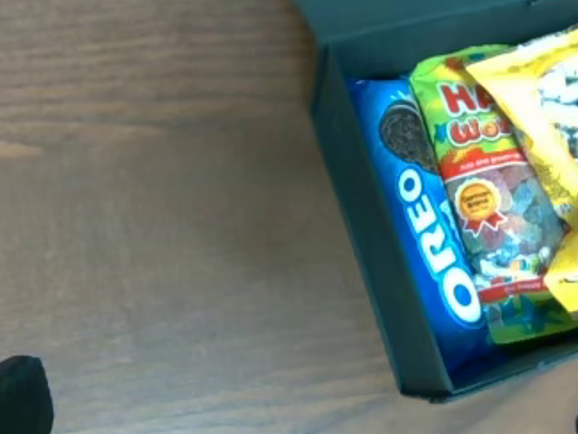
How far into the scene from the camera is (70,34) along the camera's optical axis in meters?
0.373

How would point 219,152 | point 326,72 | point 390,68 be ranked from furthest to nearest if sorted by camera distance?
1. point 219,152
2. point 390,68
3. point 326,72

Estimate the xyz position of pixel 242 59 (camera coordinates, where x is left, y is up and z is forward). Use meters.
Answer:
(0.030, 0.103, 0.374)

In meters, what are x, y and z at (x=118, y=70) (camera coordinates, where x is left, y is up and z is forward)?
(0.109, 0.094, 0.368)

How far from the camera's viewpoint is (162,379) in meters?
0.323

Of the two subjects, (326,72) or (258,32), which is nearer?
(326,72)

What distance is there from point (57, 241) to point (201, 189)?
0.087 meters

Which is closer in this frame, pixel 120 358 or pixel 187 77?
pixel 120 358

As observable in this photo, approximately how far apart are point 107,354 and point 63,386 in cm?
2.8

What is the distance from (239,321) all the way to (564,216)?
0.620 feet

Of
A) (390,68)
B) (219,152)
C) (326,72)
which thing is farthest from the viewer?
(219,152)

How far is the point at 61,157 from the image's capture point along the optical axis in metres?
0.352

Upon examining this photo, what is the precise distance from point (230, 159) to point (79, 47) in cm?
12.5

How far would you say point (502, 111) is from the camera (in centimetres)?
33.1

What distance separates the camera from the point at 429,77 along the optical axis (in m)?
0.338

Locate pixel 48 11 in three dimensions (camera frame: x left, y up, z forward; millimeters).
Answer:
(158, 135, 377)

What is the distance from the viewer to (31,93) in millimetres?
361

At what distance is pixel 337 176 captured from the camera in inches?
13.52

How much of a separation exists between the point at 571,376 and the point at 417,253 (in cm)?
12.5

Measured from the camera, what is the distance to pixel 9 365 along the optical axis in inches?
3.55

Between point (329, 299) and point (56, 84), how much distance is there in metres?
0.217

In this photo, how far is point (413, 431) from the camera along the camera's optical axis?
322mm

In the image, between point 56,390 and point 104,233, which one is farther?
point 104,233
